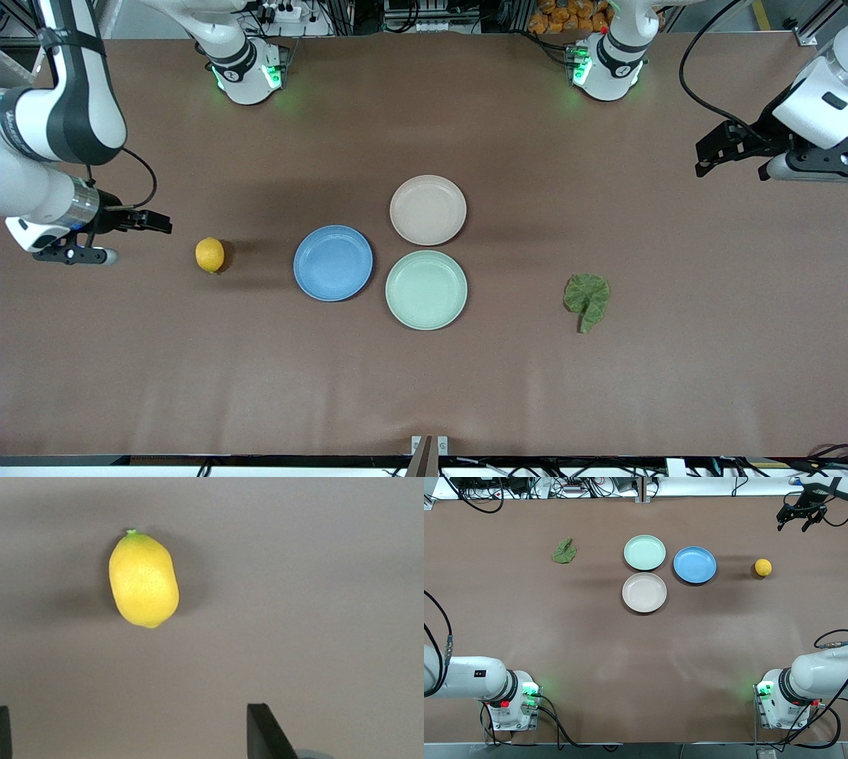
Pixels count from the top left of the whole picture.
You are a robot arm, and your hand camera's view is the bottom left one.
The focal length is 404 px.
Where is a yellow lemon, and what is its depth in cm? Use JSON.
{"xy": [144, 579], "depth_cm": 34.1}
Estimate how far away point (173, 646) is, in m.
0.419
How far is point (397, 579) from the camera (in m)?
0.395
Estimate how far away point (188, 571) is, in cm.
39.8
